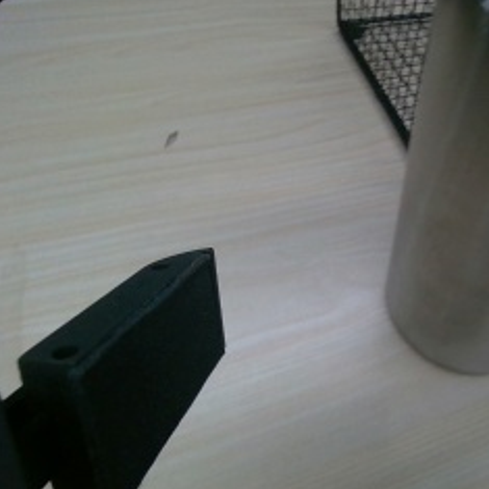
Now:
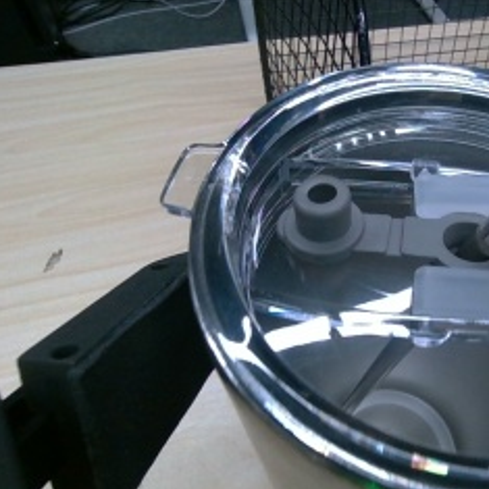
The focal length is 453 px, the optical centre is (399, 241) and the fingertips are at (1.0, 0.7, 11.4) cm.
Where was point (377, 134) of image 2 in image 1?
out of view
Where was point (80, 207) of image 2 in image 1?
[185, 100]
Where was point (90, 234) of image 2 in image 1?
[199, 121]
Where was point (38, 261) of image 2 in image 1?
[158, 139]
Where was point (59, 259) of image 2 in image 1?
[176, 138]
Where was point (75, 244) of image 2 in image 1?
[188, 128]
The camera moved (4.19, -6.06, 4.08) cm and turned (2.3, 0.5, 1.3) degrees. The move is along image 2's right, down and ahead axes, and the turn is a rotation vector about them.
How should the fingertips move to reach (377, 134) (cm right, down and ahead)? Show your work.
Match in image 1: out of view, so can't triangulate
Depth by eye ≈ 11.7 cm
Right of the camera = (x - centre x) × depth / focal length = (377 - 399) × 11.7 / 453 = -0.6 cm
Down from the camera = (y - centre y) × depth / focal length = (134 - 241) × 11.7 / 453 = -2.8 cm
From the fingertips = (right, down, depth) - fingertips = (-0.6, -2.8, 11.7) - (1.0, 0.7, 11.4) = (-1.6, -3.5, 0.3) cm
If I closed now, would that point be between the fingertips? no
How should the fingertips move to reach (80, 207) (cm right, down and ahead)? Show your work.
Match in image 1: (185, 100)
Lens distortion: small
Without the rotation = (185, 100) rotated by (-2.3, -0.5, -1.3) degrees = (180, 124)
Disparity in x = 180 - 80 = 100 px
Pixels from centre = 180 - 399 = -219 px
Depth = (focal length × move right - pixels from centre × move ahead) / disparity = (453 × 4.19 - (-219) × 4.08) / 100 = (1898.07 - (-893.52)) / 100 = 2791.59 / 100 = 27.9 cm
Right of the camera ≈ -19.9 cm
Down from the camera ≈ -2.2 cm
From the fingertips = (right, down, depth) - fingertips = (-19.9, -2.2, 27.9) - (1.0, 0.7, 11.4) = (-20.9, -2.9, 16.5) cm
If I closed now, would that point be between the fingertips? no
